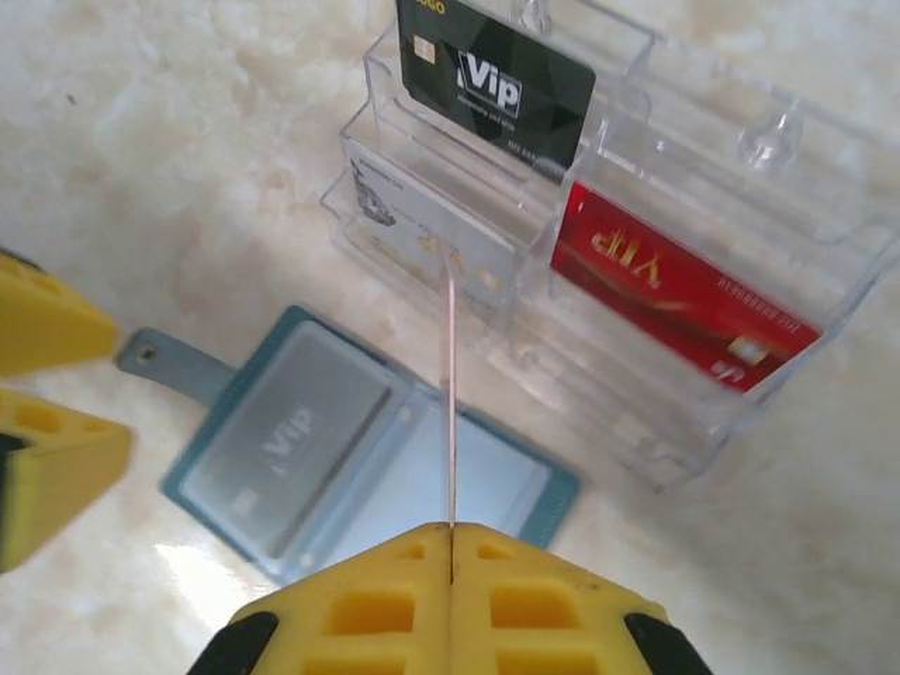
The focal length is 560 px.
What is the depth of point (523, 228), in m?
0.270
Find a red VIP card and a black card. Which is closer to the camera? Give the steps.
Red VIP card: pixel (736, 333), depth ≈ 18.5 cm
Black card: pixel (473, 69), depth ≈ 21.0 cm
Compare the depths: 18.5 < 21.0
Closer to the camera: red VIP card
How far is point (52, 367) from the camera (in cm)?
20.4
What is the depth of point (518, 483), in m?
0.223
